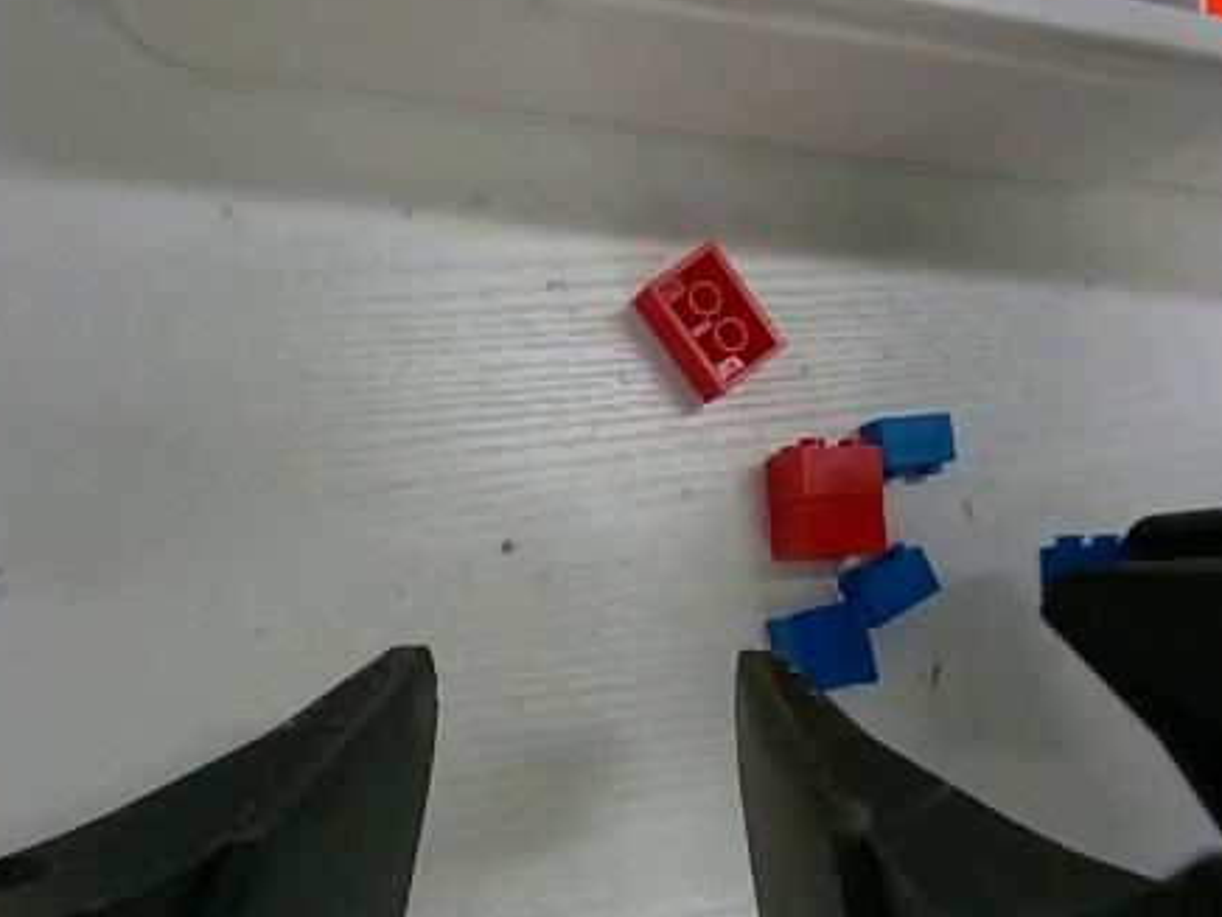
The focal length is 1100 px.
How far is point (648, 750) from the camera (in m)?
0.198
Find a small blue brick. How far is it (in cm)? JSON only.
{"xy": [920, 441], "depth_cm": 21.1}
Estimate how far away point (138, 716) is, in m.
0.175
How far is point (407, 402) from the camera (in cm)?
19.1
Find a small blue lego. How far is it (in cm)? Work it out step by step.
Location: (895, 581)
Edge pixels: (853, 603), (928, 563)
Size in pixels = sqrt((928 - 853)**2 + (603 - 563)**2) = 85 px
Actual size ~ 1.7 cm
Distance from the camera = focal length * actual size / size in pixels = 1100 * 1.7 / 85 = 22.0 cm
